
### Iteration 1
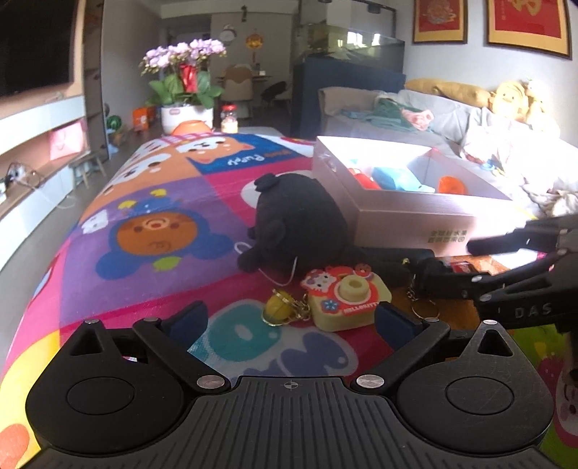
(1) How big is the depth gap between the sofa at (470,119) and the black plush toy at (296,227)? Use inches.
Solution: 41.5
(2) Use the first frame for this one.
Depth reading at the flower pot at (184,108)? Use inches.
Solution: 40.4
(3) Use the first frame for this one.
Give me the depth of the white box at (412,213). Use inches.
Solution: 8.2

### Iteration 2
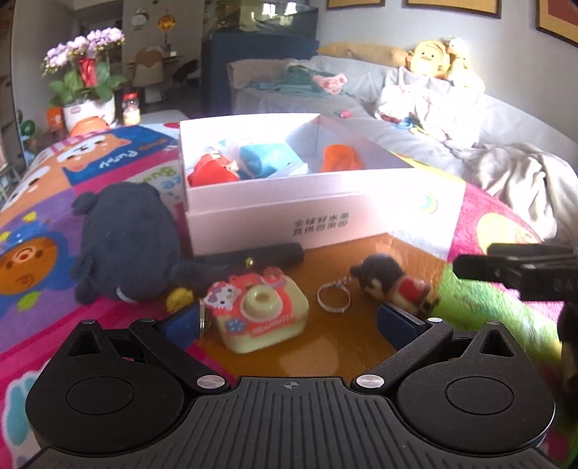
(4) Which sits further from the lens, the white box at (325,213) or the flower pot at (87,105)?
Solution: flower pot
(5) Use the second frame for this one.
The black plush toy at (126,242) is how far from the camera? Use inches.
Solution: 5.3
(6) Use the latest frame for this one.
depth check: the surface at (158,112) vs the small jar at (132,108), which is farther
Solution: surface at (158,112)
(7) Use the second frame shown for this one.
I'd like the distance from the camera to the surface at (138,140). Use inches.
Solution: 15.1
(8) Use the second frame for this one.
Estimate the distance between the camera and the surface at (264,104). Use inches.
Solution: 55.9
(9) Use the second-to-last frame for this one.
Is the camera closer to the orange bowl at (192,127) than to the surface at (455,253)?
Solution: No.
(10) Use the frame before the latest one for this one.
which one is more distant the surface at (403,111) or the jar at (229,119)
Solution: surface at (403,111)
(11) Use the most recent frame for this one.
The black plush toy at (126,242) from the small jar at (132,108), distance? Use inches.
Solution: 46.2
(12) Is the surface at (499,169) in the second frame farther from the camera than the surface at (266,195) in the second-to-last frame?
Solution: Yes.
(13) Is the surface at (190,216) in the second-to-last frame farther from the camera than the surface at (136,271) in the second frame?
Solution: Yes.
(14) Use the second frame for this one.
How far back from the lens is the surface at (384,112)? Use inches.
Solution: 42.0
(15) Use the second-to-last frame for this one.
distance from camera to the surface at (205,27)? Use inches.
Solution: 160.8
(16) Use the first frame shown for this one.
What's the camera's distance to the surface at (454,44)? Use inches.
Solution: 52.9
